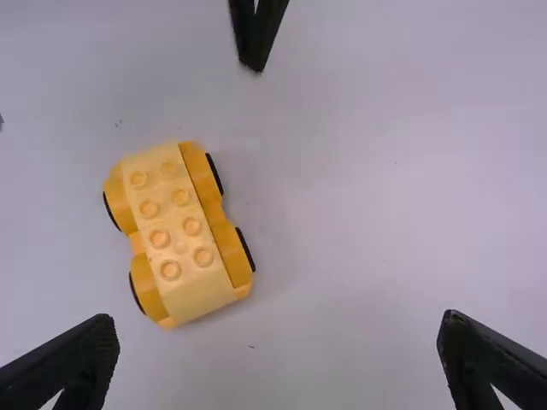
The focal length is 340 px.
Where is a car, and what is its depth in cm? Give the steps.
Pixel: (179, 232)
Edge pixels: (141, 152), (208, 314)
Apparent size = sqrt((208 - 141)^2 + (314 - 152)^2) = 175 px
Actual size ≈ 8.8 cm
Depth = focal length * actual size / apparent size = 340 * 8.8 / 175 = 17.1 cm
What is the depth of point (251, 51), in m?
0.139
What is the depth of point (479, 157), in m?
0.228
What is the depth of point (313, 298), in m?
0.193
